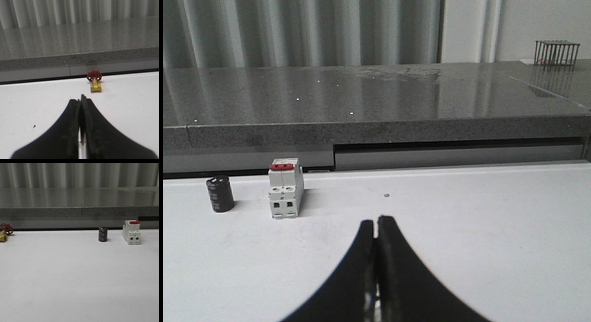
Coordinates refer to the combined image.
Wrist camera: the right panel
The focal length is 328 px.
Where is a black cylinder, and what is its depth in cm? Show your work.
Location: (220, 193)
Endpoints: (216, 176), (225, 211)
Size in pixels = √((225 - 216)² + (211 - 176)²) = 36 px
True size ≈ 5.1 cm
Depth = focal length × true size / size in pixels = 328 × 5.1 / 36 = 46.5 cm
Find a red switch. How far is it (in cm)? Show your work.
Location: (285, 189)
Endpoints: (286, 158), (286, 217)
Size in pixels = 217 - 158 = 59 px
True size ≈ 8.3 cm
Depth = focal length × true size / size in pixels = 328 × 8.3 / 59 = 46.1 cm
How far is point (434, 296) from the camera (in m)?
0.068
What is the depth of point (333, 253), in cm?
39.9
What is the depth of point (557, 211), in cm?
47.7
